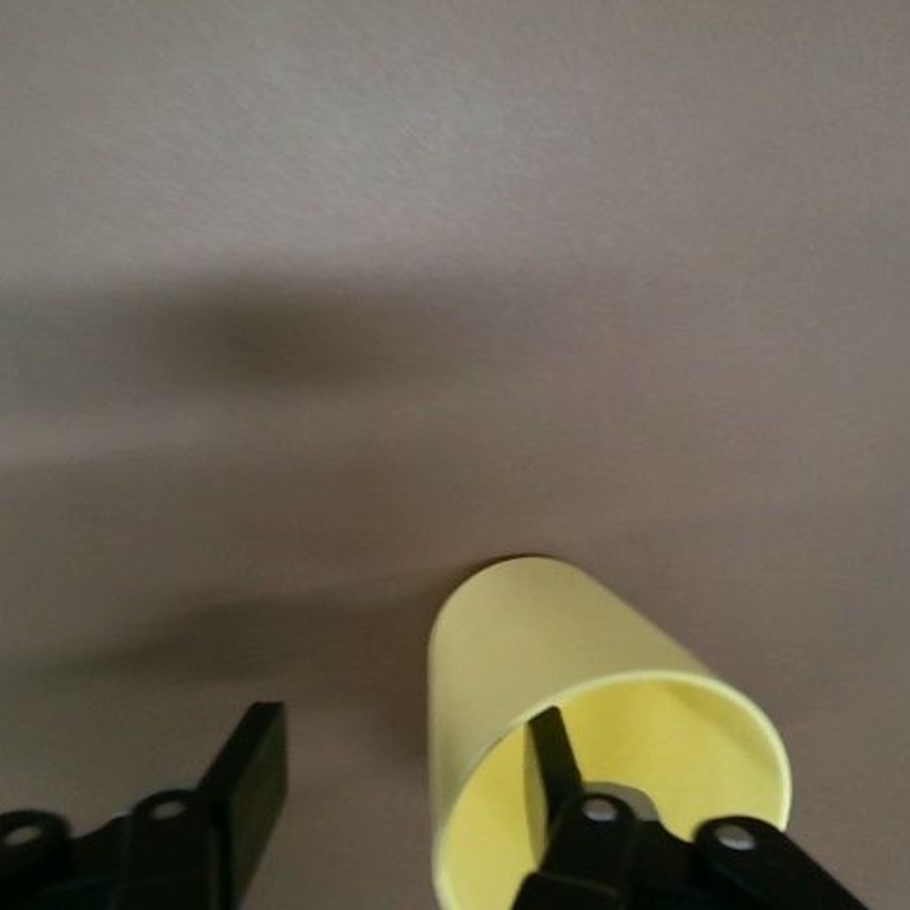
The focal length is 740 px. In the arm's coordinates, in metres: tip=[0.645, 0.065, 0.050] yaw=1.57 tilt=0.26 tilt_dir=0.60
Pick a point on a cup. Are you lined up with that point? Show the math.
Cup: at (567, 655)
Where the gripper would land: (387, 615)
Offset right in the image ≈ 0.035 m
Offset up in the image ≈ 0.023 m, ignoring height (the point only appears below the landing spot because of the viewpoint)
Image right, in the arm's axes = (cos(yaw), sin(yaw)) = (cos(1.57), sin(1.57)) = (0.001, 1.000)
Image up, in the arm's axes = (-sin(yaw), cos(yaw)) = (-1.000, 0.001)
Move = offset right × image right + offset up × image up = 0.035 × (0.001, 1.000) + 0.023 × (-1.000, 0.001) = (-0.023, 0.035) m
Target = tip + move = (0.645, 0.065) + (-0.023, 0.035) = (0.622, 0.100) m
Distance to move = √((-0.023)² + 0.035²) = 0.042 m
Lined up (within 0.02 m)? 0.042 ≥ 0.02, so no
